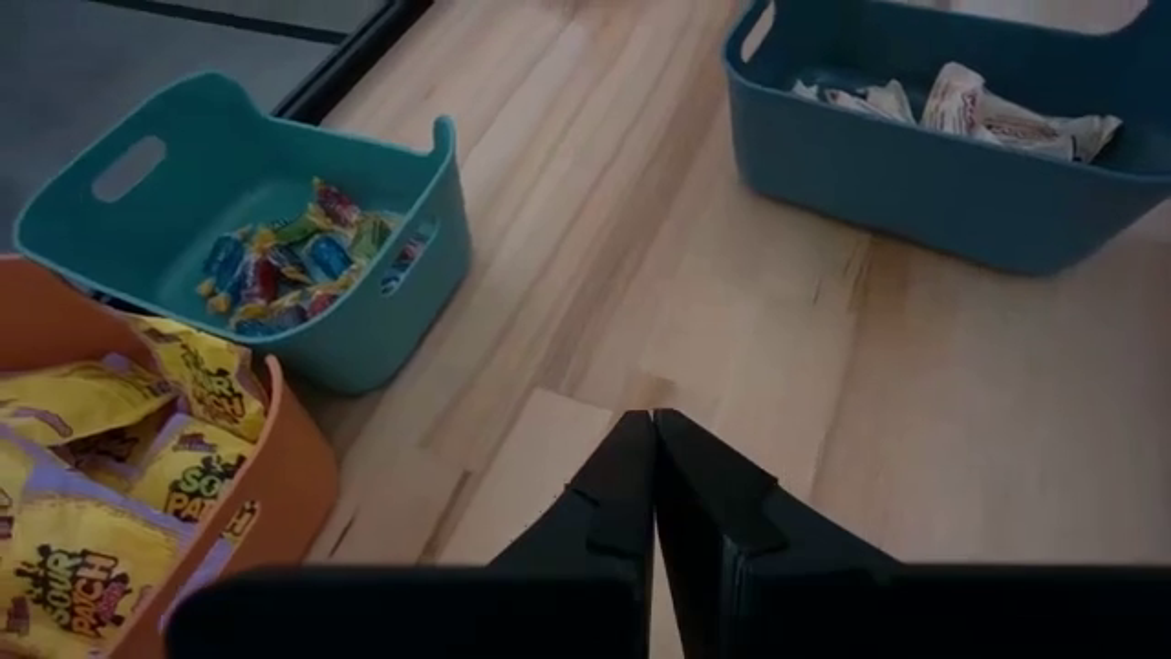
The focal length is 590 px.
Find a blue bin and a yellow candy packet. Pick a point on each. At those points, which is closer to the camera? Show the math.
Blue bin: at (128, 246), depth ≈ 33.4 cm
Yellow candy packet: at (205, 365), depth ≈ 24.2 cm
Compare the depths: 24.2 < 33.4
Closer to the camera: yellow candy packet
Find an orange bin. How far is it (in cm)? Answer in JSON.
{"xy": [59, 328], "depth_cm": 29.7}
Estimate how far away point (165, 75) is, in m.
2.105
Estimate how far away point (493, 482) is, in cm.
27.1
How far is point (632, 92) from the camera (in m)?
0.407
